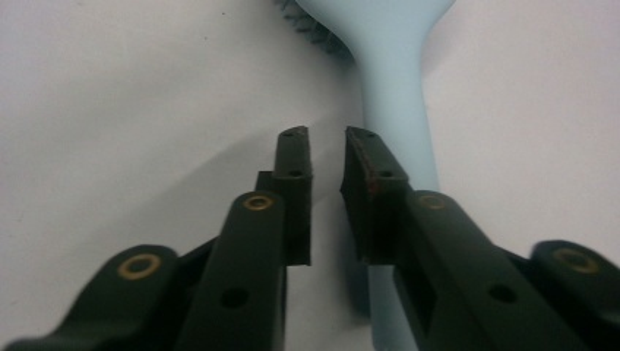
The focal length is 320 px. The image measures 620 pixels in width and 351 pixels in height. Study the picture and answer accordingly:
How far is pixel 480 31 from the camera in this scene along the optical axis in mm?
141

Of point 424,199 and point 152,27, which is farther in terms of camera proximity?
point 152,27

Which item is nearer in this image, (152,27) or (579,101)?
(152,27)

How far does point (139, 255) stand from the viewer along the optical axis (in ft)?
0.204

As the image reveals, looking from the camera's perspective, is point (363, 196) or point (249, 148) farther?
point (249, 148)

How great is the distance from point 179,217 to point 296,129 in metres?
0.054

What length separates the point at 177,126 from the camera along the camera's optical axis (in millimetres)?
118

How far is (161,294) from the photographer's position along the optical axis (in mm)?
54

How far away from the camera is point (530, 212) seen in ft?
0.454

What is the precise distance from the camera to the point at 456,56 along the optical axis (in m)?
0.138

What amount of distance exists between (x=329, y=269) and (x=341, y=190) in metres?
0.031

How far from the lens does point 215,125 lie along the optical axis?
0.120m

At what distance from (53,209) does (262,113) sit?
0.080 meters

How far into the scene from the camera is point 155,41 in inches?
4.67

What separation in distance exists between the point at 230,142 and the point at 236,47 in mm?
38

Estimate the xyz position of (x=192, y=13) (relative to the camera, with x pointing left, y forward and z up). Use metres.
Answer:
(0.045, 0.122, 0.062)

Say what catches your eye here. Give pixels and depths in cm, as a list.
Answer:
- brush handle (395, 103): 10.0 cm

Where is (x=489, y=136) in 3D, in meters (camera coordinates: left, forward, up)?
(-0.078, 0.138, 0.017)
